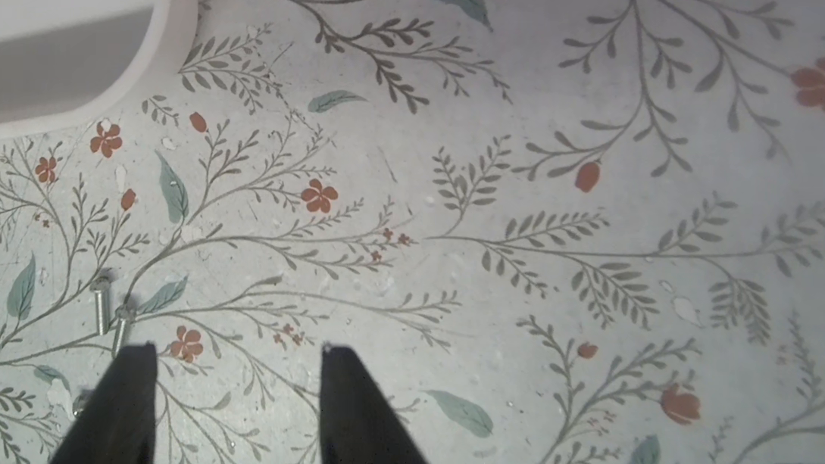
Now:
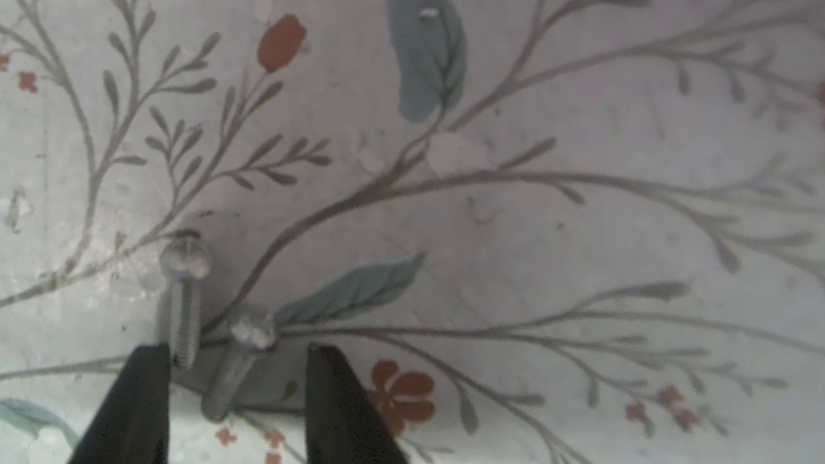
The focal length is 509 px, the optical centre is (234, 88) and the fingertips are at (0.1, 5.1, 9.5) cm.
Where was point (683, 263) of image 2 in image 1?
[277, 268]
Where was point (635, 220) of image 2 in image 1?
[256, 252]
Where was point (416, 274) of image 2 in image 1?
[185, 285]
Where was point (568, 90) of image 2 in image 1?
[222, 205]
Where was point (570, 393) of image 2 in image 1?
[251, 332]
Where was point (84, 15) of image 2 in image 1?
[64, 196]
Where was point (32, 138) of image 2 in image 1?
[47, 245]
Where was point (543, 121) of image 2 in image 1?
[217, 217]
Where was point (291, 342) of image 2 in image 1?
[144, 322]
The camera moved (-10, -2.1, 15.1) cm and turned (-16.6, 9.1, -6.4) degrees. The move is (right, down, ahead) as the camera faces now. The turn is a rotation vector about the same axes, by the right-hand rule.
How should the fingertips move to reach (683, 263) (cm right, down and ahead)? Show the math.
Same point in image 1: (277, 268)
Lens distortion: small
Without the rotation = (277, 268) rotated by (16.6, -9.1, 6.4) degrees = (184, 113)
Parallax in x = 184 − 683 = -499 px
Pixels from centre = 184 − 234 = -50 px
Depth = (focal length × move right − pixels from centre × move ahead) / parallax = (509 × (-10) − (-50) × 15.1) / (-499) = (-5090 − (-755)) / (-499) = -4335 / (-499) = 8.7 cm
Right of the camera ≈ 7.7 cm
Down from the camera ≈ 2.8 cm
Offset = (right, down, depth) − fingertips = (7.7, 2.8, 8.7) − (0.1, 5.1, 9.5) = (7.6, -2.3, -0.8) cm
Would closing now pinch that exact spot? no
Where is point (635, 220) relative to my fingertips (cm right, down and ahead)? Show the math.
Same point in image 1: (256, 252)
Lens distortion: small
Without the rotation = (256, 252) rotated by (16.6, -9.1, 6.4) degrees = (166, 97)
Parallax in x = 166 − 635 = -469 px
Pixels from centre = 166 − 234 = -68 px
Depth = (focal length × move right − pixels from centre × move ahead) / parallax = (509 × (-10) − (-68) × 15.1) / (-469) = (-5090 − (-1026.8)) / (-469) = -4063.2 / (-469) = 8.7 cm
Right of the camera = (x − centre x) × depth / focal length = (635 − 234) × 8.7 / 509 = 6.9 cm
Down from the camera = (y − centre y) × depth / focal length = (220 − 88) × 8.7 / 509 = 2.3 cm
Offset = (right, down, depth) − fingertips = (6.9, 2.3, 8.7) − (0.1, 5.1, 9.5) = (6.8, -2.8, -0.8) cm
Would closing now pinch that exact spot? no
